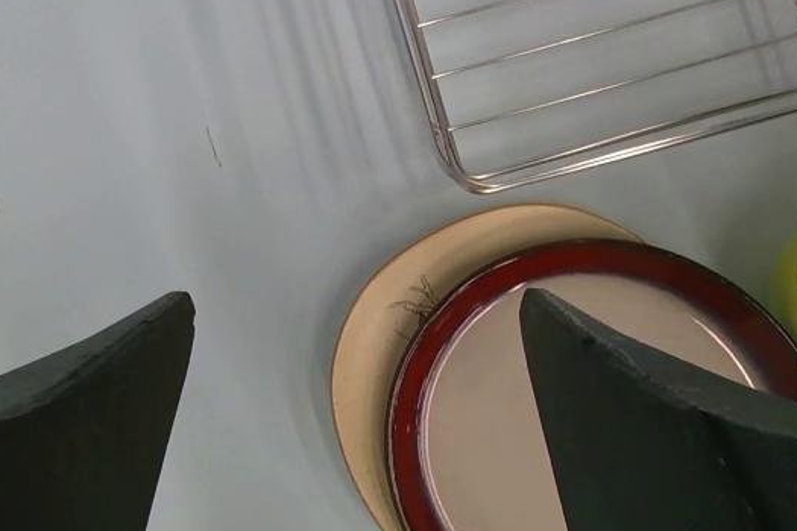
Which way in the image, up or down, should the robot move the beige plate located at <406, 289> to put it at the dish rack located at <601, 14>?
up
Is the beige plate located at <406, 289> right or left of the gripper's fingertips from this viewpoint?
right
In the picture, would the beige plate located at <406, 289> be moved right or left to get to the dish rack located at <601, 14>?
right
